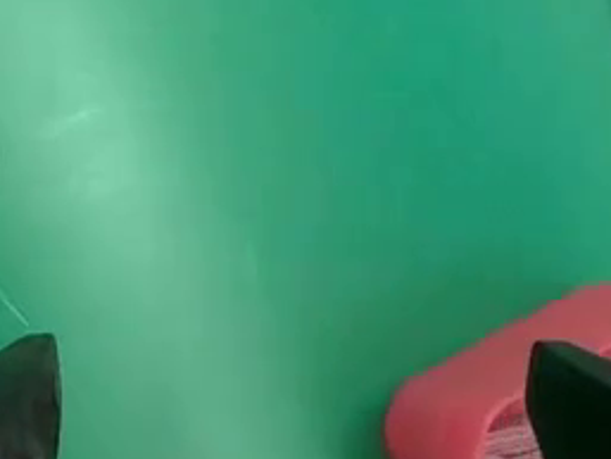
(1) Find the distance between the spot at pixel <357, 15> and the camera.
Solution: 27.7 cm
(2) Can you tell me whether the spot at pixel <526, 22> or the spot at pixel <462, 412> is closer to the camera?
Solution: the spot at pixel <462, 412>
(3) The spot at pixel <181, 419>: more than 20 cm from the lens or not? Write 1 for yes and 0 for no.
Solution: 1
